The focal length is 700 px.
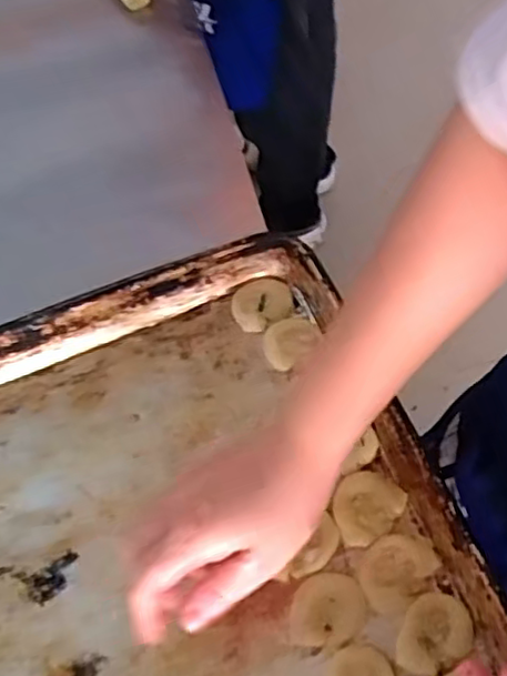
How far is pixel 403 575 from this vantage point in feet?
1.544

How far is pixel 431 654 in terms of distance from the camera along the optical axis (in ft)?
1.467

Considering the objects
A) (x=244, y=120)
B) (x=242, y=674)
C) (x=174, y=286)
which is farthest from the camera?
(x=244, y=120)

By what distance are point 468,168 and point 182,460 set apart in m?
0.302

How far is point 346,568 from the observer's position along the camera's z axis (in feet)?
1.585

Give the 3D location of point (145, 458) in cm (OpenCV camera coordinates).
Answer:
(-7.2, 8.5, 53.9)

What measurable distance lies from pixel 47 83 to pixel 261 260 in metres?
0.377

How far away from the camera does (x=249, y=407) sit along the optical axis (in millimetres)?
546

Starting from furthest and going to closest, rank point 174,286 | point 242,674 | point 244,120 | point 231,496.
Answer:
point 244,120
point 174,286
point 242,674
point 231,496

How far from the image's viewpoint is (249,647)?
47.3cm

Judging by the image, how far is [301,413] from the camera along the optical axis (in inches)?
15.89

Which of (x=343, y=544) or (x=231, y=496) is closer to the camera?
(x=231, y=496)

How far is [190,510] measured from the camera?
1.371ft

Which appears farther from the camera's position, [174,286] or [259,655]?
[174,286]

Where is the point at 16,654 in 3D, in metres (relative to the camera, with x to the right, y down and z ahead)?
(-0.141, 0.195, 0.494)

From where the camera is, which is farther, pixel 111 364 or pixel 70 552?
pixel 111 364

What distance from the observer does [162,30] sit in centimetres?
80.8

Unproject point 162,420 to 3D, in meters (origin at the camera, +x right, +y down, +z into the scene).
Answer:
(-0.062, 0.059, 0.551)

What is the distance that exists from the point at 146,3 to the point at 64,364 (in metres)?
0.452

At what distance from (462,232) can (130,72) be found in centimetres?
55.6

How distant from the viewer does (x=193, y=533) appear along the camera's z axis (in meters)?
0.410

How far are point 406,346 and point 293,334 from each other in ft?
0.593
